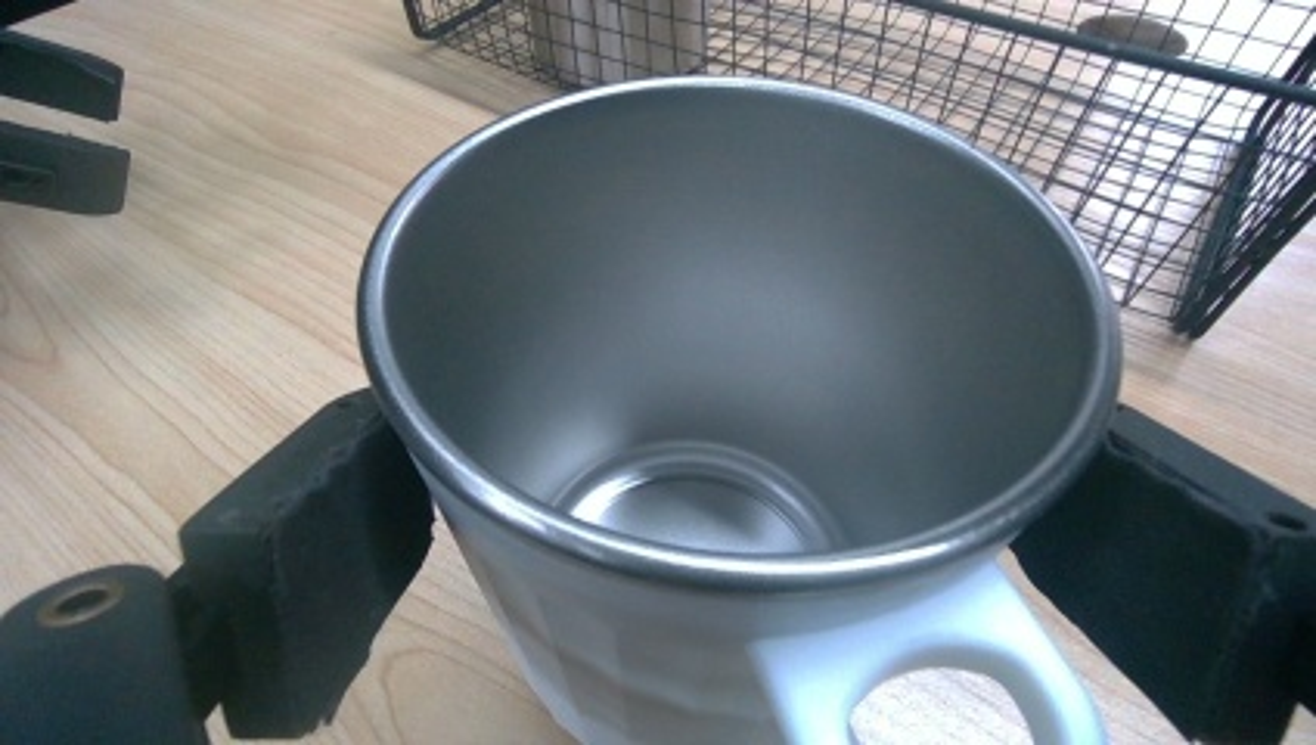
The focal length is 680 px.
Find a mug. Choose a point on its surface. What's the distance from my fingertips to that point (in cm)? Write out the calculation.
Where the fingertips would meet: pixel (709, 423), depth ≈ 11.2 cm
Mug: pixel (730, 311), depth ≈ 12.7 cm
Ahead = object depth - fingertip depth = 12.7 - 11.2 = 1.5 cm
Right of the fingertips ≈ 0.5 cm
Down from the fingertips ≈ -2.0 cm
Distance = √(ahead² + right² + down²) = √(1.5² + 0.5² + (-2.0)²) = 2.5 cm
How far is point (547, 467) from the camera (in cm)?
12.7
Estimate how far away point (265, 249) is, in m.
0.261
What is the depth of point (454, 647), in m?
0.164
